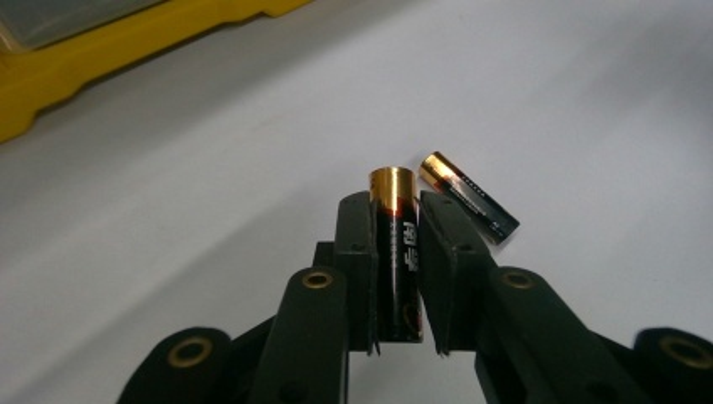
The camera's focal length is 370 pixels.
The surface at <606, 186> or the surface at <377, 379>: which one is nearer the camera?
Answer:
the surface at <377, 379>
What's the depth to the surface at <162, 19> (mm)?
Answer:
~179 millimetres
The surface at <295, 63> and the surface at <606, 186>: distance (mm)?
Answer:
~173 millimetres
